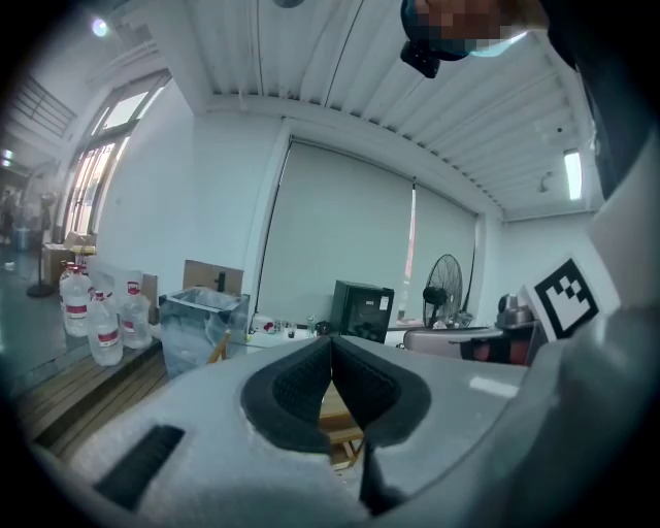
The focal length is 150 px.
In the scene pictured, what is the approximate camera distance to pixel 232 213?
129.5 cm

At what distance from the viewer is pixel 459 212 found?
229.0cm

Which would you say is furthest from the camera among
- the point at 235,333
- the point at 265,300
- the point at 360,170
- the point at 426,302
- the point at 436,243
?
the point at 436,243

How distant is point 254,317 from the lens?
1.414 metres

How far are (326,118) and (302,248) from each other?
1.569 meters

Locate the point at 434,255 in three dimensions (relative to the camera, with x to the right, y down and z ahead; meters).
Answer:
(1.573, -0.067, 2.095)

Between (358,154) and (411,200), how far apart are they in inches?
38.92

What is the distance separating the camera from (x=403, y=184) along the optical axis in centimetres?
198.2

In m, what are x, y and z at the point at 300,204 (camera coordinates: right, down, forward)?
(-0.330, -0.611, 1.655)

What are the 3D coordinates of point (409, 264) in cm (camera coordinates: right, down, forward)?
(107.8, 6.6, 197.6)

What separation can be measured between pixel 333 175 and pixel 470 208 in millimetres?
2769

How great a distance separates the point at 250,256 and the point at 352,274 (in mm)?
1103

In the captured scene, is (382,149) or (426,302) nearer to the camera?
(426,302)

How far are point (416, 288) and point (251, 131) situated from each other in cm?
284.4

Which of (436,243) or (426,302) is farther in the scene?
(436,243)

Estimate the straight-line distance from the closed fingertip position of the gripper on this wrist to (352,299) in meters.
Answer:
1.042

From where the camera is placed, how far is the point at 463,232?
2.303 m

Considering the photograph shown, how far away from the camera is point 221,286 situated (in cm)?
117.2

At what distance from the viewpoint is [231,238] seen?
1.292 m

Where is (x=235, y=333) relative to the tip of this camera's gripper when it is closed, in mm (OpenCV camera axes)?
(-679, 472, 833)

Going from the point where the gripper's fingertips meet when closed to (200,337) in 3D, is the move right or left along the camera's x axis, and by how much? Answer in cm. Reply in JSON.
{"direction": "left", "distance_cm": 81.3}

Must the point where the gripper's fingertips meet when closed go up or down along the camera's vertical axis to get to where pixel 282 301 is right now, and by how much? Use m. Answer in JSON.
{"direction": "down", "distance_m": 0.400}

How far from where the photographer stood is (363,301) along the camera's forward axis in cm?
112.8

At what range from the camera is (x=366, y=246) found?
182.5cm

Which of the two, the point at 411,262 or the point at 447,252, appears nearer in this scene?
the point at 411,262

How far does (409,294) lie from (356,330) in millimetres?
1239

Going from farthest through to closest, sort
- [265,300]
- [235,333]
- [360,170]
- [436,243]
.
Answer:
[436,243] > [360,170] > [265,300] > [235,333]
